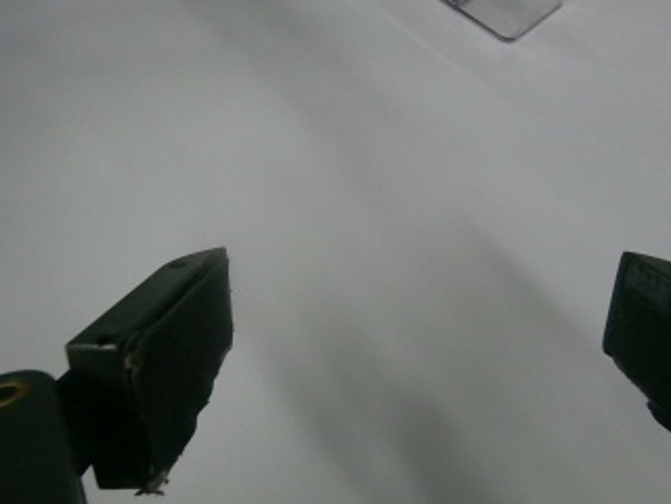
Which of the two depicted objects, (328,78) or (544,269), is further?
(328,78)

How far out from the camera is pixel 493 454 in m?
0.17

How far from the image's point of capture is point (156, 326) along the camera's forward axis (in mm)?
69

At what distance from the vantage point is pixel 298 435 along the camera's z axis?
176 mm

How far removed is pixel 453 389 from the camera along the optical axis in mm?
180

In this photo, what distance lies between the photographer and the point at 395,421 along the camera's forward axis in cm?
17.6

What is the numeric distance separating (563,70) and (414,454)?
0.727 ft

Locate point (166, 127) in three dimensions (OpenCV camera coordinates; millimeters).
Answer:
(-87, -65, 243)

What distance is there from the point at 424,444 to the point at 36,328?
0.17m

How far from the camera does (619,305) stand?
81 mm

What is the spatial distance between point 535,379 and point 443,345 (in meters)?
0.04

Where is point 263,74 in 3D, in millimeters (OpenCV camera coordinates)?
(-39, -98, 256)

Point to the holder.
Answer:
(504, 13)

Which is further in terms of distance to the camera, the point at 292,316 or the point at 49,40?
the point at 49,40

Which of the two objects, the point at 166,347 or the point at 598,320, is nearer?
the point at 166,347

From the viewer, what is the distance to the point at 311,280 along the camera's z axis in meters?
0.20

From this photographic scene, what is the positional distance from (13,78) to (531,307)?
29.3 cm

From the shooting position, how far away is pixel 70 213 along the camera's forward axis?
22.3cm
